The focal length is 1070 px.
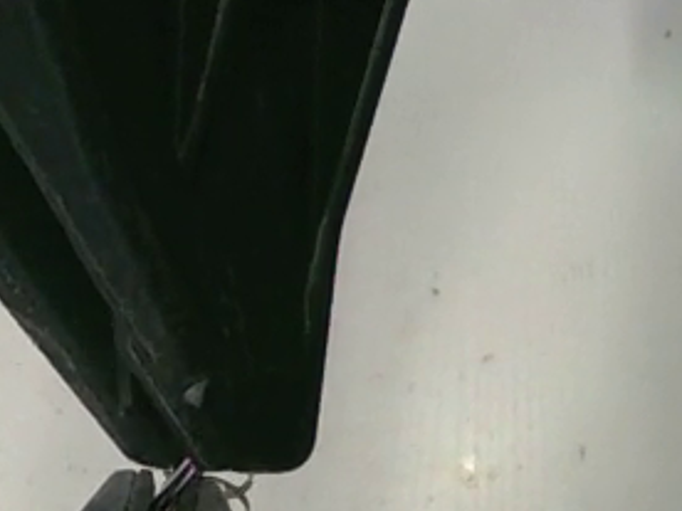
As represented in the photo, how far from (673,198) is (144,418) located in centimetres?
38.9

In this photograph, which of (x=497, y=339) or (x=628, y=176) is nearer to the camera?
(x=497, y=339)

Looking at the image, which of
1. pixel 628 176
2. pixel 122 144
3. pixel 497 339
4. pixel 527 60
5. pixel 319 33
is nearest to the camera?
pixel 122 144

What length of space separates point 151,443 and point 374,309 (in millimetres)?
356

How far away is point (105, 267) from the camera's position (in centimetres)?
10.6

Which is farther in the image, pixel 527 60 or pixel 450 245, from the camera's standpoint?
pixel 527 60

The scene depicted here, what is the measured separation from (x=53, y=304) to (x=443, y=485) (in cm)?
31.5

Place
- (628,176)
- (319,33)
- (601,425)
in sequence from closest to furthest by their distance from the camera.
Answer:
(319,33) < (601,425) < (628,176)

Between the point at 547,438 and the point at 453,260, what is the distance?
0.333 ft

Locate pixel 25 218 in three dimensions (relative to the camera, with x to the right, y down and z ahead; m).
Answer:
(-0.034, -0.004, 0.114)

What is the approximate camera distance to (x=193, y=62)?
4.21 inches

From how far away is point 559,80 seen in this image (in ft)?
1.772

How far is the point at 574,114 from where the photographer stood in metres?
0.521

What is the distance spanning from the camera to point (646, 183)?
1.583 ft

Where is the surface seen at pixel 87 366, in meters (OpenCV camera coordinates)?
(-0.029, 0.013, 0.119)

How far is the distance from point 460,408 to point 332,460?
5.5cm

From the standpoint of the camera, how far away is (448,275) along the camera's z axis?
1.572ft

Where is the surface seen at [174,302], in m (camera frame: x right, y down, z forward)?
(-0.017, 0.005, 0.106)

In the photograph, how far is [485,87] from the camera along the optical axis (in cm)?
55.2

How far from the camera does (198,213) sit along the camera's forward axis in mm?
108

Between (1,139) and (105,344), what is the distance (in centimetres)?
2.5

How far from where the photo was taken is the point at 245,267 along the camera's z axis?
0.113m
